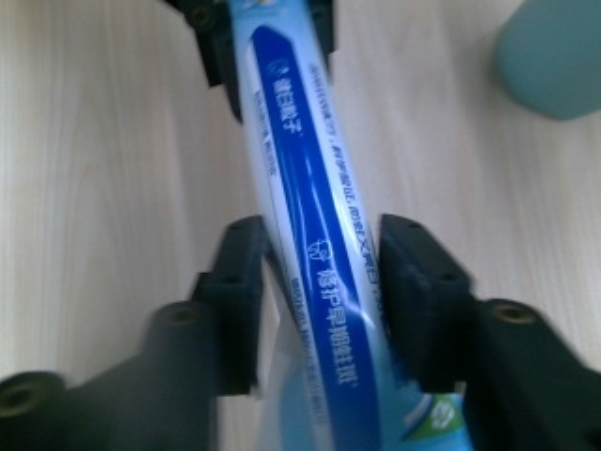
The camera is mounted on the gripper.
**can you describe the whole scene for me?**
a close-up, slightly blurry view shows a glossy blue and white package between the black fingers of a gripper. the surface below is pale with a wood grain look. part of a plain teal object shows in the top right corner.

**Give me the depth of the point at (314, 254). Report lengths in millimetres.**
82

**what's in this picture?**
a long, shiny blue and white package with chinese writing sits between black gripper fingers over a light wood-look surface.

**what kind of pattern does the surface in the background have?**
a light wood grain

